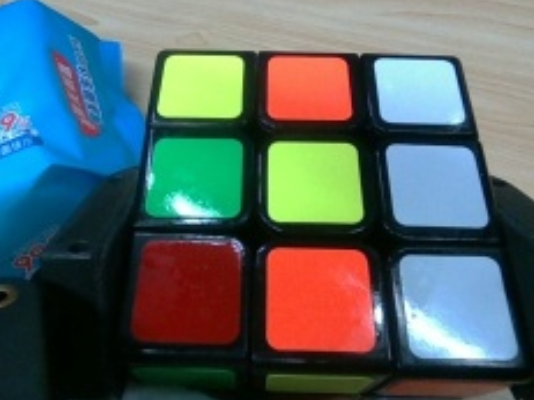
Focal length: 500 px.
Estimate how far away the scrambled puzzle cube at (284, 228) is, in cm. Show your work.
True span ≈ 5.6 cm
Edges: (134, 226), (497, 232)
Span in pixels = √((497 − 134)² + (232 − 226)²) = 363 px
Distance = focal length × true span / span in pixels = 500 × 5.6 / 363 = 7.7 cm
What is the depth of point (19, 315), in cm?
6.3
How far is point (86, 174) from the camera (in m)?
0.17
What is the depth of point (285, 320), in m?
0.07
